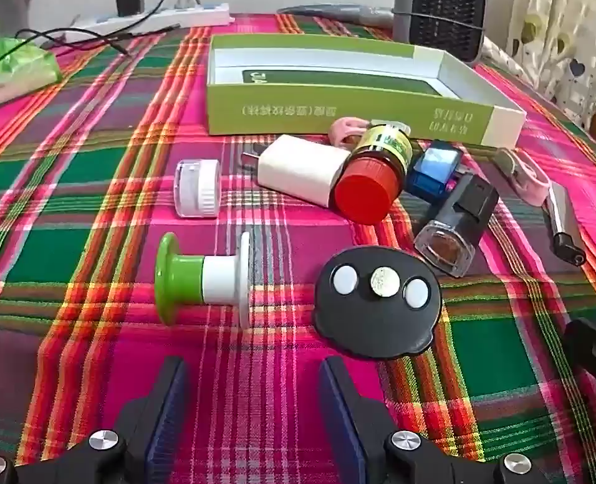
For the log: distance between the spot at pixel (0,101) and the spot at pixel (262,314), in mm? Answer in JSON.
Answer:
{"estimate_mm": 350}
farther from camera: the spot at pixel (308,17) or the spot at pixel (163,126)? Answer in JSON.
Answer:
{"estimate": "spot at pixel (308,17)"}
Guess how far the spot at pixel (136,141) is from the lens. Give it in mm. Answer in JSON.
Answer:
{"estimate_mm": 225}
